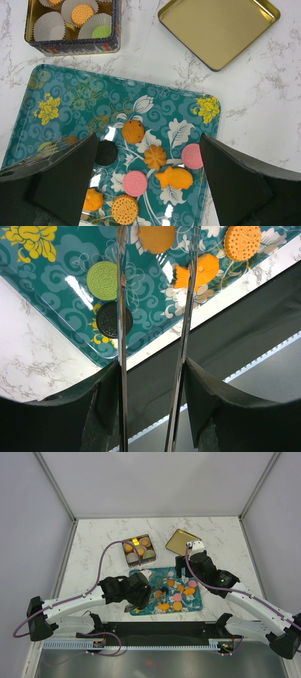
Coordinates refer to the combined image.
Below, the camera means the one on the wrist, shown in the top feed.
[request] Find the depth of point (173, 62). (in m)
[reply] 0.362
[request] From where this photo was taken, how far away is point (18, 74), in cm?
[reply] 38.9
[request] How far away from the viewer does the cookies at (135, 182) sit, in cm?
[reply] 32.2
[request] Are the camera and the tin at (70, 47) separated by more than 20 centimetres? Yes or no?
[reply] yes
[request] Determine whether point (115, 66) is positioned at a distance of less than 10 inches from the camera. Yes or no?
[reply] no
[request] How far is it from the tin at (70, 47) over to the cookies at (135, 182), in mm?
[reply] 281
